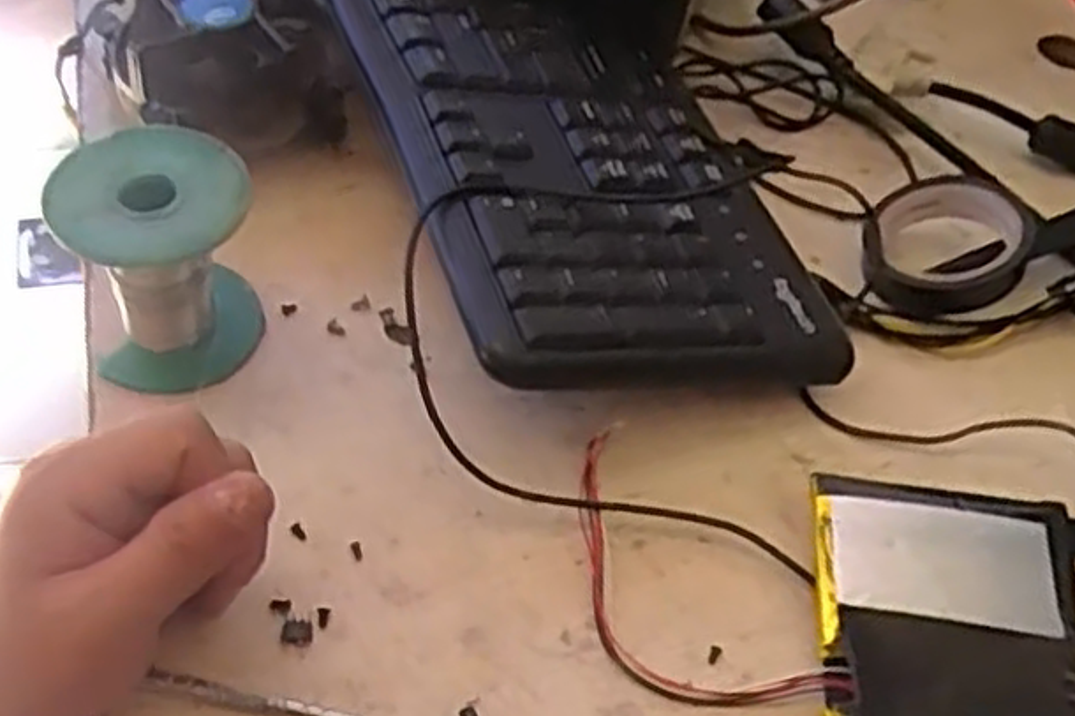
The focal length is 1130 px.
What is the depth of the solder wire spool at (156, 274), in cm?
41.0
